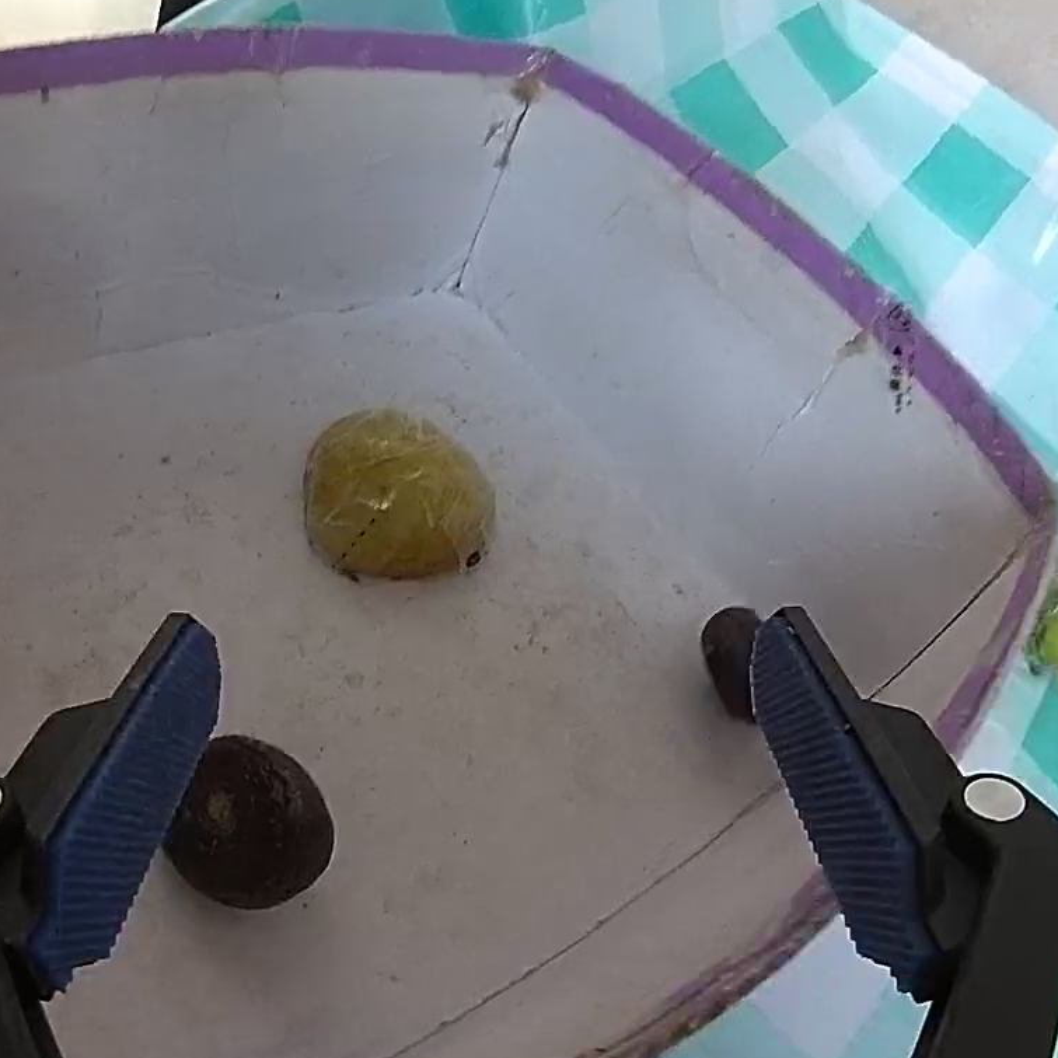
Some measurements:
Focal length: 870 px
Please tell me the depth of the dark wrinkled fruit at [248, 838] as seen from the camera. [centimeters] 16.5 centimeters
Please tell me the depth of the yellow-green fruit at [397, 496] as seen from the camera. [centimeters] 25.2 centimeters
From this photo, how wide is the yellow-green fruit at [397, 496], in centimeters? 5.8 centimeters
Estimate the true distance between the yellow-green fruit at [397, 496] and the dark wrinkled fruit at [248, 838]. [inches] 4.4 inches
